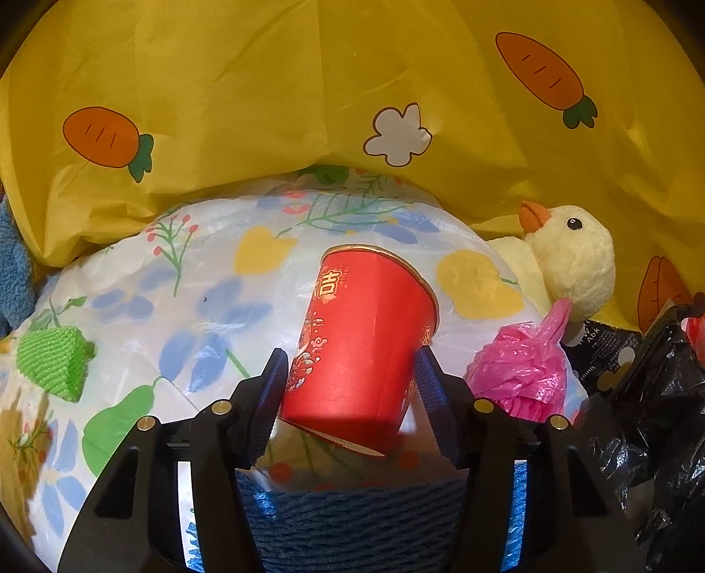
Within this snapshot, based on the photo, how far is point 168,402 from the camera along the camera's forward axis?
0.14 metres

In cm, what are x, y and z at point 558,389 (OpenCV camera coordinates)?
(9.8, 4.7, 9.4)

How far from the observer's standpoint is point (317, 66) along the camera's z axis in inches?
6.09

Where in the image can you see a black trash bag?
[652,419]

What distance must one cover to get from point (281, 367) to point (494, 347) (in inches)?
4.13

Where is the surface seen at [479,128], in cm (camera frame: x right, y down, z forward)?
(14.8, -18.5, 24.9)

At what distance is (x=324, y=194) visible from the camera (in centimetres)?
27.7

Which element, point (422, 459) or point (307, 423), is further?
point (422, 459)

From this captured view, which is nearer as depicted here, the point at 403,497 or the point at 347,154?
the point at 403,497

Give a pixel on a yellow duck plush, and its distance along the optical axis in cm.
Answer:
(573, 260), 21.0 cm

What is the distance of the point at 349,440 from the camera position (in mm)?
90

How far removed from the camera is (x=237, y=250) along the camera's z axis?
0.24m

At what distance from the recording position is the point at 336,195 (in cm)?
27.7

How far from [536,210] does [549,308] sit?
0.380ft

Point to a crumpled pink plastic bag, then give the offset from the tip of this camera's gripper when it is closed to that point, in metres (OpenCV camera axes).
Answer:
[520, 370], offset (0.079, 0.002, -0.022)

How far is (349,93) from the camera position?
0.18 m

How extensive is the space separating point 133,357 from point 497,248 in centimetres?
37.0

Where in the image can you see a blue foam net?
(353,520)

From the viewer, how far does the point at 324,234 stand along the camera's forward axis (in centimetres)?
23.8

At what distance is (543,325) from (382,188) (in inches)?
8.67

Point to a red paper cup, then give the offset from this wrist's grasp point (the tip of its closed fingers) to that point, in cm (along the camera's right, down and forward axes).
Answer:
(361,348), offset (0.3, -1.3, -2.6)

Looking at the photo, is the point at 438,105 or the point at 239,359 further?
the point at 438,105
